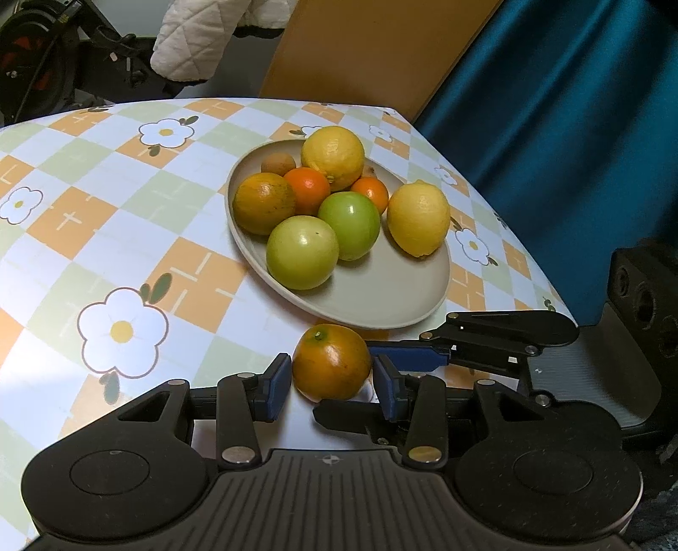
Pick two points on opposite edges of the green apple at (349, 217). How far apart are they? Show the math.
True size: about 4.7 cm
Edge pixels: (337, 192), (367, 251)
Size in the image = sqrt((367 - 337)^2 + (251 - 192)^2) = 66 px
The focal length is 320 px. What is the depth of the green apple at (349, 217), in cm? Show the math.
Distance from the camera = focal length * true size / size in the image = 320 * 4.7 / 66 = 22.8 cm
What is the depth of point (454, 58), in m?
0.46
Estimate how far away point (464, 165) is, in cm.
58.9
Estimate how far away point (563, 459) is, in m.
0.05
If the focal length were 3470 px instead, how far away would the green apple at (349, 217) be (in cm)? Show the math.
Distance from the camera = focal length * true size / size in the image = 3470 * 4.7 / 66 = 247.1 cm
